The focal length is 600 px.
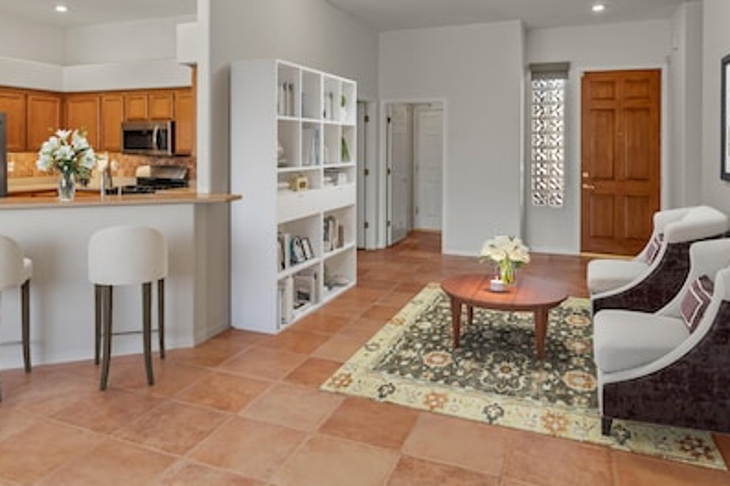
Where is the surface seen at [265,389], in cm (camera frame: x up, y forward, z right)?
(-85, 360, -59)

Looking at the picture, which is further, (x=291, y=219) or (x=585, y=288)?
(x=585, y=288)

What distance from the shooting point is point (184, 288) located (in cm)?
422

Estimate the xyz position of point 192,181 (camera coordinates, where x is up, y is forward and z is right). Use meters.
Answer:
(0.71, 6.76, -2.00)

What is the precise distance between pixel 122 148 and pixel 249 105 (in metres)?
3.20

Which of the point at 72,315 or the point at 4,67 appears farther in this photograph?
the point at 4,67

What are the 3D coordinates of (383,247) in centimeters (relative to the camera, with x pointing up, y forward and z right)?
(-5, 848, 23)

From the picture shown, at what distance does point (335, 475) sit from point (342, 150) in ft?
12.5

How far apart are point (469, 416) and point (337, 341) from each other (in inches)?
56.1

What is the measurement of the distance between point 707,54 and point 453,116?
3.22 meters

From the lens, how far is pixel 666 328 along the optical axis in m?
3.30

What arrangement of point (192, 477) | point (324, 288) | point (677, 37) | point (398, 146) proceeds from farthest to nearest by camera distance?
point (398, 146)
point (677, 37)
point (324, 288)
point (192, 477)

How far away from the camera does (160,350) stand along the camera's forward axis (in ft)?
13.2

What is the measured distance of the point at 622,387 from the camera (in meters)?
3.00

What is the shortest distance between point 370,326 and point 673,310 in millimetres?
2093

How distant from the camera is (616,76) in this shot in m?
7.86

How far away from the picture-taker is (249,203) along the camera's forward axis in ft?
15.1

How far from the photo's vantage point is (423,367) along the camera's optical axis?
399 centimetres

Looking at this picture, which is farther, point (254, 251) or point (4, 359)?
point (254, 251)

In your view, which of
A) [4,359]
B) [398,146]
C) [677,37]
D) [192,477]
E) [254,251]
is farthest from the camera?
[398,146]

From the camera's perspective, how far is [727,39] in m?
4.69

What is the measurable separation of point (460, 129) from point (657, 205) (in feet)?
8.47

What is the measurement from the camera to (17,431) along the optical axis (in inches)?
116
